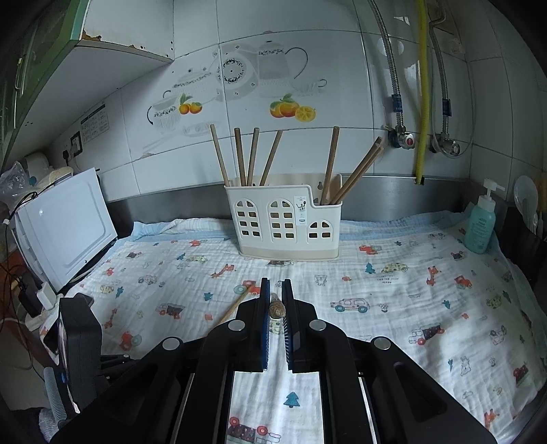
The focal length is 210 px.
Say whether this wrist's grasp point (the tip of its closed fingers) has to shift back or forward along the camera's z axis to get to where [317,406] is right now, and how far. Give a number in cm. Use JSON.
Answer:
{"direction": "forward", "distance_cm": 2.7}

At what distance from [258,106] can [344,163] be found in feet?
0.774

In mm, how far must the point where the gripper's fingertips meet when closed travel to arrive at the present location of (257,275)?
233

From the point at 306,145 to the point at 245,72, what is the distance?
226 millimetres

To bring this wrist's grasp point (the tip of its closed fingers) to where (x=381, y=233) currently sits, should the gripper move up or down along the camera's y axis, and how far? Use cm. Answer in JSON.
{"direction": "up", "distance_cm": 3.5}

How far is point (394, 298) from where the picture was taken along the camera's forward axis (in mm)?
264

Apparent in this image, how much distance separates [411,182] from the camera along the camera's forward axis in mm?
416

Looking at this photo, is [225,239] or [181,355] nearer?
[181,355]

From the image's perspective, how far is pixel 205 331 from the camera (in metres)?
0.259

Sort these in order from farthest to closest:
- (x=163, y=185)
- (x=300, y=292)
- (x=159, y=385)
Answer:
1. (x=163, y=185)
2. (x=300, y=292)
3. (x=159, y=385)

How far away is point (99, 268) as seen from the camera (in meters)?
0.413

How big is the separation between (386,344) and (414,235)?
432mm

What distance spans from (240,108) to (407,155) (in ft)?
1.355

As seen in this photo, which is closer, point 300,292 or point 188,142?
point 300,292

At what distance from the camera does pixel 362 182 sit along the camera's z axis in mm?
438

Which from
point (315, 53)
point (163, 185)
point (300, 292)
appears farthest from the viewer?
point (163, 185)

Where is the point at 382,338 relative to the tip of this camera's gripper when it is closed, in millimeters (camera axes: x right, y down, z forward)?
(42, 5, -62)

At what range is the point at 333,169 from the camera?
0.461m

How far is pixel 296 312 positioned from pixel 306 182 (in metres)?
0.308

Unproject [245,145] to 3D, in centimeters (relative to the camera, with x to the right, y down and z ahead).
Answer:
(-6.4, -20.4, 46.0)

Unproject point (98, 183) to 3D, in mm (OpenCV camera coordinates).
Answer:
(-529, -148, 465)

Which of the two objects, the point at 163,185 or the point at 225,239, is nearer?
the point at 225,239

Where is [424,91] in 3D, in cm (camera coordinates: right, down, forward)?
(33.0, -30.8, 29.0)

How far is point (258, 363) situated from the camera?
0.217 ft

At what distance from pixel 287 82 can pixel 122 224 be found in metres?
0.669

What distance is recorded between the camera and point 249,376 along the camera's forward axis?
0.197 meters

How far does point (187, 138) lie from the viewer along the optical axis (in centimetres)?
46.3
